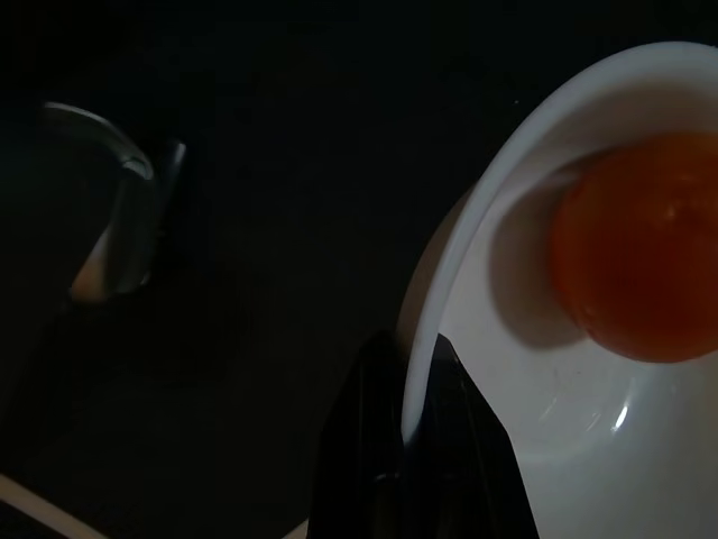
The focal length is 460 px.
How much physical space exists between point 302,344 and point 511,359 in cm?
22.3

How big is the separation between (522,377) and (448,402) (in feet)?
0.246

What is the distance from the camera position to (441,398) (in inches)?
2.96

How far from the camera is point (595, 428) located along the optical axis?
15.5 cm

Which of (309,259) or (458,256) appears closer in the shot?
(458,256)

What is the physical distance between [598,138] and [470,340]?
6.2 cm

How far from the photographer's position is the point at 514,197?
0.120 m

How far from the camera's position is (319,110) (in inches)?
12.55

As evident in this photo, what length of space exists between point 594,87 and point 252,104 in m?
0.270

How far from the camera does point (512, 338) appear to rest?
13.7cm

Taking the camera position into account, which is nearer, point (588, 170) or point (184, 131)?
point (588, 170)

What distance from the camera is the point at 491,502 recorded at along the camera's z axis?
0.206ft

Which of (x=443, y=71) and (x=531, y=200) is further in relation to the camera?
(x=443, y=71)

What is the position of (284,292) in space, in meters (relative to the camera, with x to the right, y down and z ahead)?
(-0.055, 0.021, 0.334)

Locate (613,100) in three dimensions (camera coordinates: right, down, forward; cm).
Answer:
(5.0, -3.2, 8.9)

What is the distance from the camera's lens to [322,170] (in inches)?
12.85

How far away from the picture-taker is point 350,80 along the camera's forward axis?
0.317 m

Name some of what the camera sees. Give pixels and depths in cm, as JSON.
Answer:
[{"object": "orange fruit", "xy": [635, 246], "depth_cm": 10.7}, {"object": "white bowl", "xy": [540, 372], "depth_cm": 14.2}]
